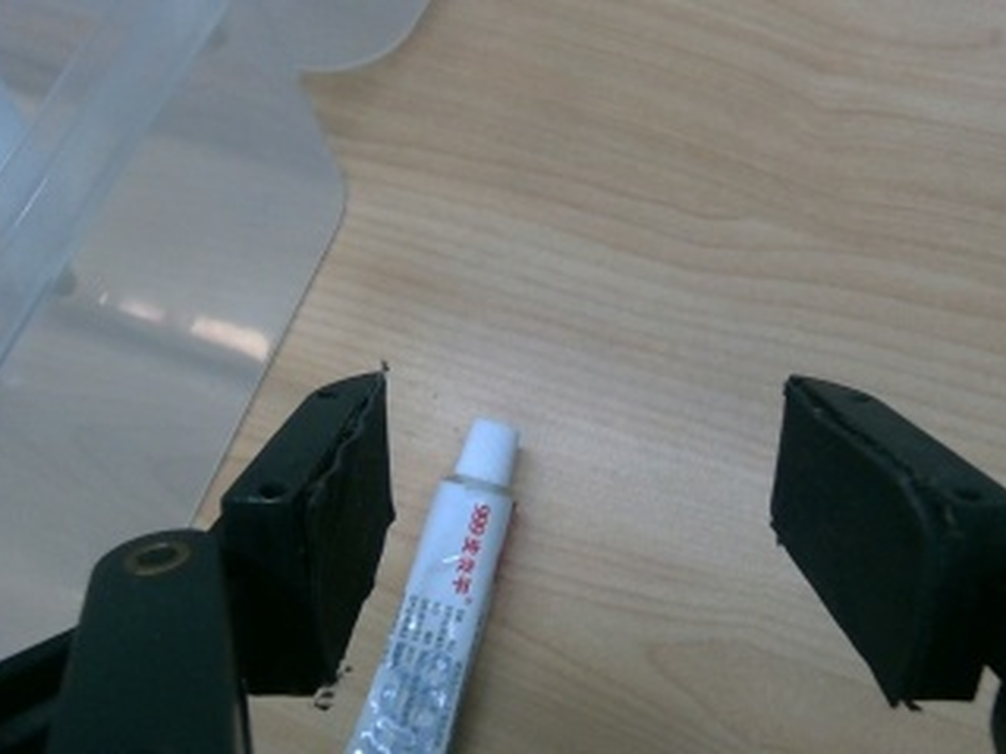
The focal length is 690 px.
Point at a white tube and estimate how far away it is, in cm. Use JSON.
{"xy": [407, 721], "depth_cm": 16.2}
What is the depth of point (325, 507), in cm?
7.4
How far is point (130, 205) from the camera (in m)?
0.227
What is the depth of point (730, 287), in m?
0.207
